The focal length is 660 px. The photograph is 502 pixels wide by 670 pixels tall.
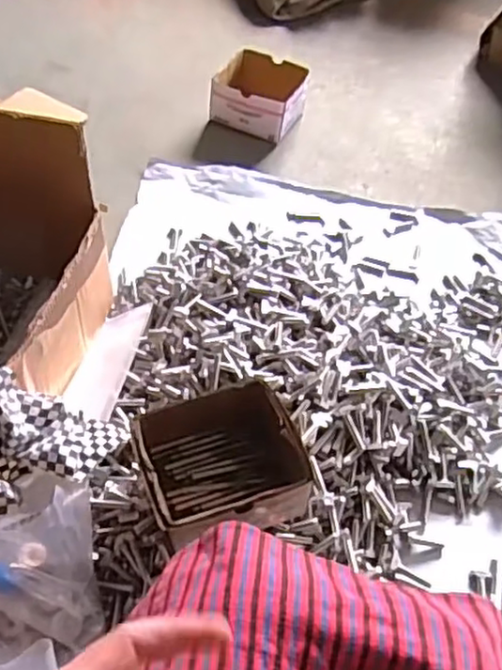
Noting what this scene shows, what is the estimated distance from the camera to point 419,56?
1551 mm

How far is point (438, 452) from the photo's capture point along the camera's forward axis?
0.838 metres

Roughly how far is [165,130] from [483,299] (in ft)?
2.184

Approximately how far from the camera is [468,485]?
2.748ft

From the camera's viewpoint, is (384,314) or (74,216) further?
(384,314)

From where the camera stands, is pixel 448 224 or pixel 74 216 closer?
pixel 74 216

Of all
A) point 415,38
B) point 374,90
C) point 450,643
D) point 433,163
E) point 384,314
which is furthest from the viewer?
point 415,38

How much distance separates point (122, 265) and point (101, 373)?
0.254 meters

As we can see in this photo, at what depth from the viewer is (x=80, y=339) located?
84.6cm

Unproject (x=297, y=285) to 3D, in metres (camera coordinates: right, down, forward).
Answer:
(0.065, -0.069, 0.935)

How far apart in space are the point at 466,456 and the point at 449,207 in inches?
20.64

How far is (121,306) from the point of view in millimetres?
973

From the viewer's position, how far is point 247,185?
1.167 metres

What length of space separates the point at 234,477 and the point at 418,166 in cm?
82.2

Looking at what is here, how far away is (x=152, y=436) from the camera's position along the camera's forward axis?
711 millimetres

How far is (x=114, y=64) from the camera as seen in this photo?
4.651 feet

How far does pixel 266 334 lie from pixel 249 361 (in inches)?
2.21

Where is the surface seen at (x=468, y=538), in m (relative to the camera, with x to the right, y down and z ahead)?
(0.265, 0.249, 0.809)

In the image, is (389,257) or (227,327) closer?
(227,327)

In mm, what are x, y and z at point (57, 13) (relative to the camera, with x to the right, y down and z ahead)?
(-443, -733, 1525)

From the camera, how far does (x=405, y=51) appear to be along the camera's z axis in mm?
1562

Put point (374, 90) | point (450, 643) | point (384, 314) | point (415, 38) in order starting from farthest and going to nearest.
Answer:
point (415, 38)
point (374, 90)
point (384, 314)
point (450, 643)

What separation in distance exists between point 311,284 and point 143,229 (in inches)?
12.25
